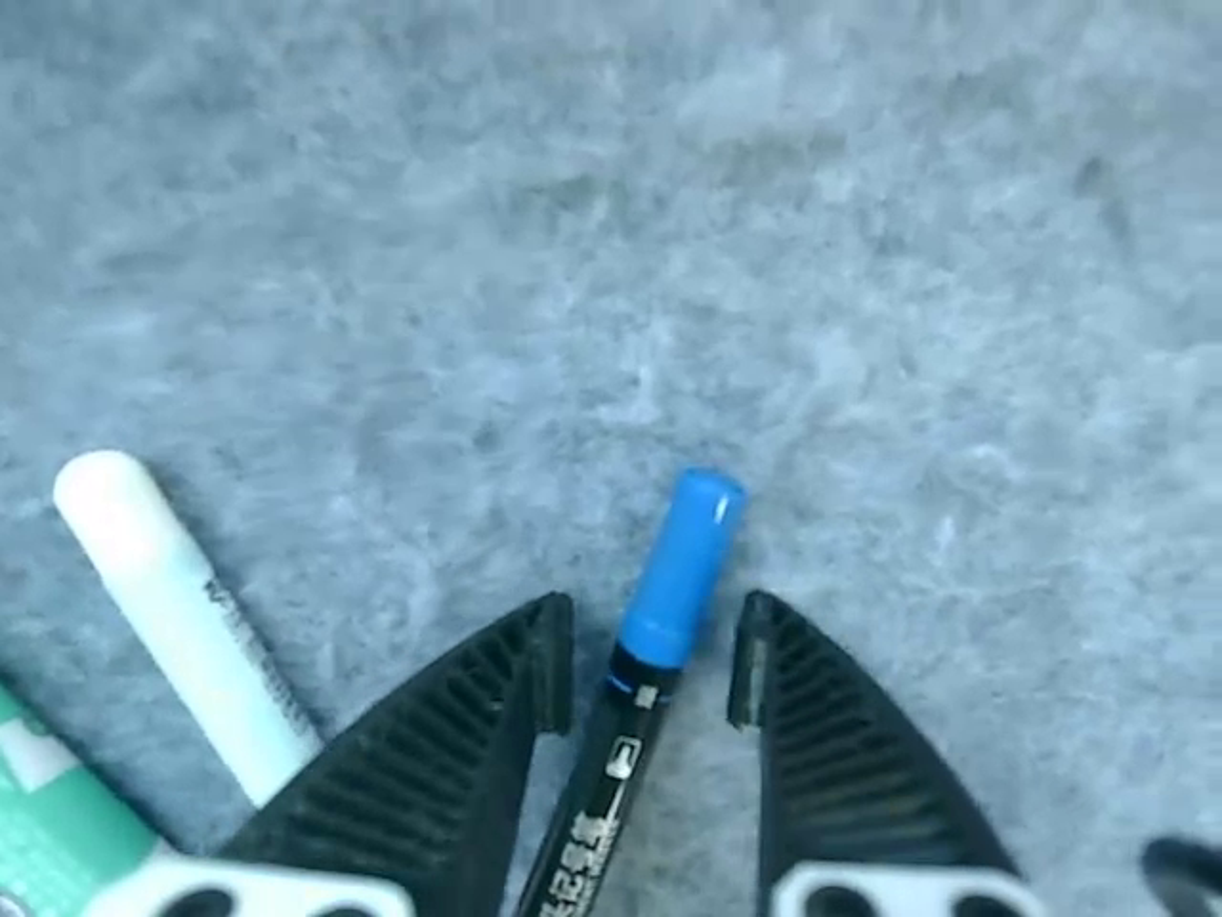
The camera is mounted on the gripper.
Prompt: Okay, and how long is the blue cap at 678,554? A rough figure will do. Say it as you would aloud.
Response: three centimetres

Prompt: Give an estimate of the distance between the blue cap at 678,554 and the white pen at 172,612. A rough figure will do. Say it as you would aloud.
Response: seven centimetres

